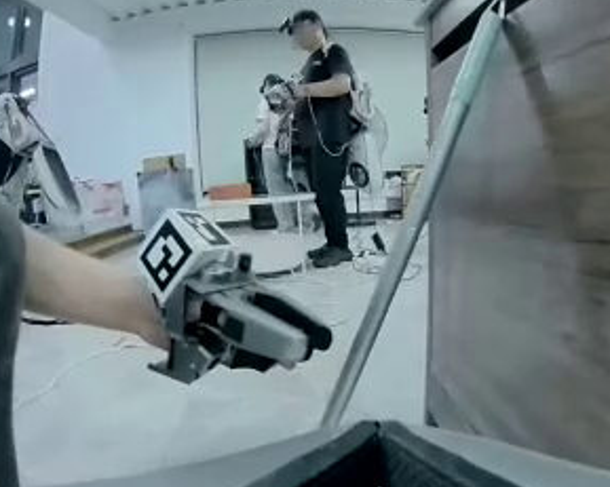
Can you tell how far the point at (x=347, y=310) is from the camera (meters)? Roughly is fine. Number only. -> 1.28
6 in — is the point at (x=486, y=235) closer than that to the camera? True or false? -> false
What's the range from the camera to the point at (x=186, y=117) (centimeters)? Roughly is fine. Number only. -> 423
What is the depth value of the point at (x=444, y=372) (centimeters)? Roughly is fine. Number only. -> 41
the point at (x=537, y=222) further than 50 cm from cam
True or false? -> false
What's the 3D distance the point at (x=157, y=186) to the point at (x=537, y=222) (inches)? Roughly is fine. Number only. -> 159
